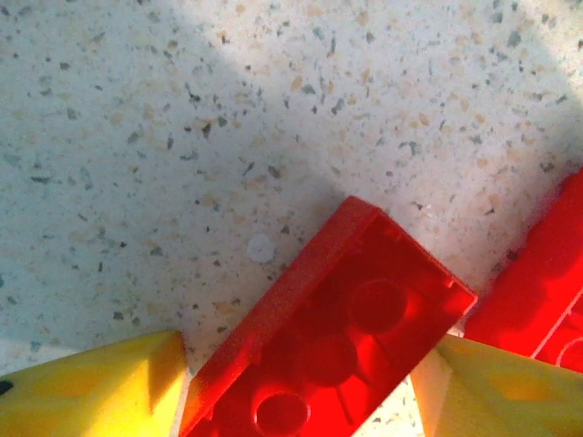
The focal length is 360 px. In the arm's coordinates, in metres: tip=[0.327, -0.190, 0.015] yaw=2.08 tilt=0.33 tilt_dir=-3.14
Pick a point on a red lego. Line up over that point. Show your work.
Red lego: pixel (365, 302)
Where the gripper would land: (296, 348)
Offset right in the image ≈ 0.013 m
Offset up in the image ≈ 0.019 m
Image right, in the arm's axes = (cos(yaw), sin(yaw)) = (cos(2.08), sin(2.08)) = (-0.487, 0.873)
Image up, in the arm's axes = (-sin(yaw), cos(yaw)) = (-0.873, -0.487)
Move = offset right · image right + offset up · image up = 0.013 · (-0.487, 0.873) + 0.019 · (-0.873, -0.487) = (-0.023, 0.002) m
New position = tip + move = (0.327, -0.190) + (-0.023, 0.002) = (0.304, -0.188) m
Distance to move = √((-0.023)² + 0.002²) = 0.023 m
Lined up to begin with (within 0.02 m)? 0.023 ≥ 0.02, so no
